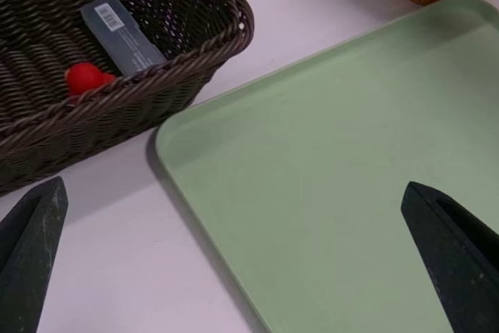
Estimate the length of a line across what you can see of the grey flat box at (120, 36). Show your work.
Physical size ~ 3.7 cm
Edge pixels: (104, 49), (136, 24)
Apparent size = sqrt((136 - 104)**2 + (49 - 24)**2) = 41 px
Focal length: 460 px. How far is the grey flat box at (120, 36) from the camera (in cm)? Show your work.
Depth = focal length * physical size / apparent size = 460 * 3.7 / 41 = 41.5 cm
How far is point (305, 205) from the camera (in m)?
0.357
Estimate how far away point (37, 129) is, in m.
0.265
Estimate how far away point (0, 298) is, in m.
0.080
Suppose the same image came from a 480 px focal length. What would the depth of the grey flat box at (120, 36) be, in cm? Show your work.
Depth = focal length * physical size / apparent size = 480 * 3.7 / 41 = 43.3 cm
